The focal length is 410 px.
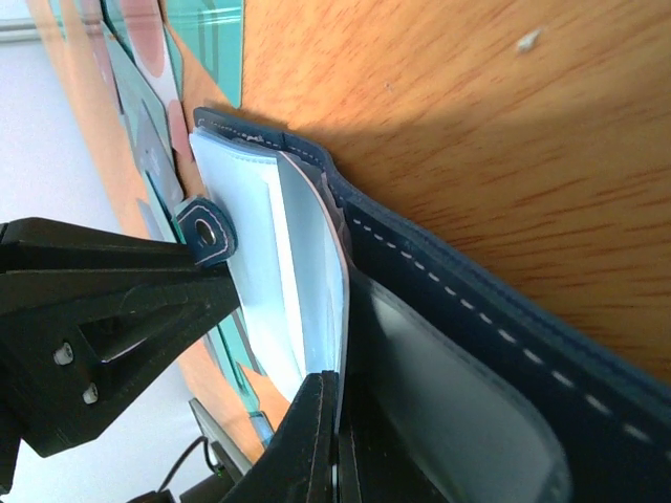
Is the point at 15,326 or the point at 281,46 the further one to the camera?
the point at 15,326

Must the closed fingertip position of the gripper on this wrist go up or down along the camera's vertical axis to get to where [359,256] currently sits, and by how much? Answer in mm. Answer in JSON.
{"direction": "up", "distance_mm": 32}

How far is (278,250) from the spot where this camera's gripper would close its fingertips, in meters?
0.04

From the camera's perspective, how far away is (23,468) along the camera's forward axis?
0.65m

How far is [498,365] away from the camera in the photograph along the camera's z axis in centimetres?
6.1

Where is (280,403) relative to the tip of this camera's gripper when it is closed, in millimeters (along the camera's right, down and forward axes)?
(-27, 44, 112)

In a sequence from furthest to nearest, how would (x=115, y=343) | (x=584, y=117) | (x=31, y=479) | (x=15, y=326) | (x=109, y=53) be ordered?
(x=31, y=479), (x=109, y=53), (x=115, y=343), (x=15, y=326), (x=584, y=117)

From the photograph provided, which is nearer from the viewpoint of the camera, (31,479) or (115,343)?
(115,343)

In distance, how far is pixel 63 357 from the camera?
5.14 inches

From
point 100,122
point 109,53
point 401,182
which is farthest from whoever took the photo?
point 100,122

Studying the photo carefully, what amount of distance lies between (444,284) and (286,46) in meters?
0.06

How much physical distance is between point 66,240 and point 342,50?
0.407ft

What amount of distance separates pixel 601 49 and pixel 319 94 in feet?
0.18

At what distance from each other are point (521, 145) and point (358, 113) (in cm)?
3.3

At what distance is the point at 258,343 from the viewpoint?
154mm

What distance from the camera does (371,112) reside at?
7.3 centimetres

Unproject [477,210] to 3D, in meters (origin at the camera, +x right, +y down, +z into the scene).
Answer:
(0.022, -0.006, 0.062)

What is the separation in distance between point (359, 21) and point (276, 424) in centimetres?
21.9

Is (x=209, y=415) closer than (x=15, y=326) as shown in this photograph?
No

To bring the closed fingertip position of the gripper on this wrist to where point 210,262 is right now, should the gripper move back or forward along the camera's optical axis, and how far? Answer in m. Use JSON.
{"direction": "forward", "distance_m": 0.048}

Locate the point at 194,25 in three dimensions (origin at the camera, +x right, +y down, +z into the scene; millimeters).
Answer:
(-42, -67, 123)

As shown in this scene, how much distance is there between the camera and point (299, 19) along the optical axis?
81mm

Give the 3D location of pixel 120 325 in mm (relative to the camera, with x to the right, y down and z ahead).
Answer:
(-87, 31, 167)

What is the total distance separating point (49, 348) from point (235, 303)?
0.06 m

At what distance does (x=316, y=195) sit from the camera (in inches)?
3.19

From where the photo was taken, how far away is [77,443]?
0.14 meters

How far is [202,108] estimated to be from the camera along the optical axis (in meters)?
0.13
